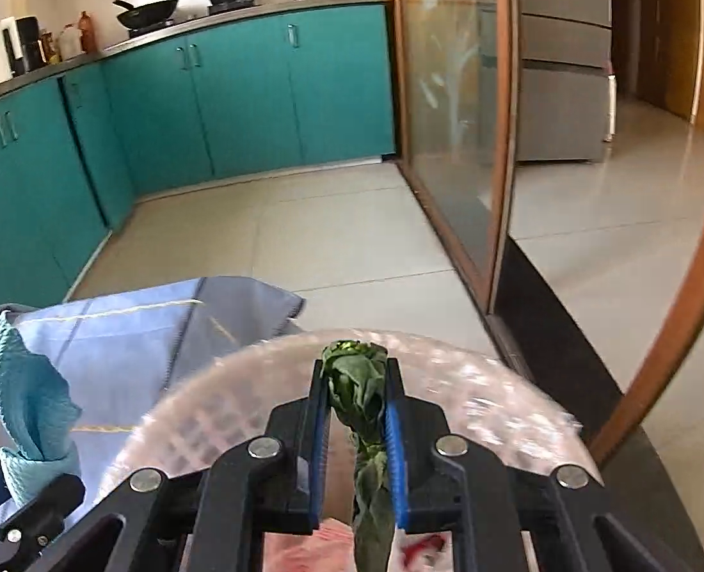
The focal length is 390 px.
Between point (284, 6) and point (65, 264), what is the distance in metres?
1.303

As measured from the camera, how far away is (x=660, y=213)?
1.311m

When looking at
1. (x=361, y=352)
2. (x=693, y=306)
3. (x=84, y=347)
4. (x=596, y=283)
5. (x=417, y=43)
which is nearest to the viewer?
(x=361, y=352)

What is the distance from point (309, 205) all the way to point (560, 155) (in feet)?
4.062

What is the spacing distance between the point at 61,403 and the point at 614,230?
1.576m

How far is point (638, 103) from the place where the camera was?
3.023 m

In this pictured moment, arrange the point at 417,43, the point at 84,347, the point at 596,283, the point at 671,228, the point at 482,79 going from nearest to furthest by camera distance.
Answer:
the point at 84,347 < the point at 482,79 < the point at 596,283 < the point at 417,43 < the point at 671,228

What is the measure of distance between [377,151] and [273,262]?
2.743ft

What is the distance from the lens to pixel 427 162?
1.316 meters

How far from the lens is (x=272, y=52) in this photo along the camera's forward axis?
1.407 meters

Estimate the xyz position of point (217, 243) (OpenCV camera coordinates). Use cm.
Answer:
(-48.1, -15.0, 135.1)

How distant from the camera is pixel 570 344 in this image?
825mm

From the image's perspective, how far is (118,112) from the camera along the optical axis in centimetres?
143.1

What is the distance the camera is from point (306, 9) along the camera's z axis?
1.317 meters

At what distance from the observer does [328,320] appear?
1010 millimetres

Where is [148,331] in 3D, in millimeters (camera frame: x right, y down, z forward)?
(-206, 47, 361)

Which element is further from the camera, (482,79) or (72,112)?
(72,112)

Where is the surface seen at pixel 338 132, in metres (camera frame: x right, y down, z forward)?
(-0.063, -0.686, 1.665)

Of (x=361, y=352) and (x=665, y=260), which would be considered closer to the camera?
(x=361, y=352)

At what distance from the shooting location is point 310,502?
67 mm

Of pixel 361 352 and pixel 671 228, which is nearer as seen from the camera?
pixel 361 352

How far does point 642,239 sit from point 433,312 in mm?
921

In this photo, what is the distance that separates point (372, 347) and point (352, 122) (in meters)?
1.702
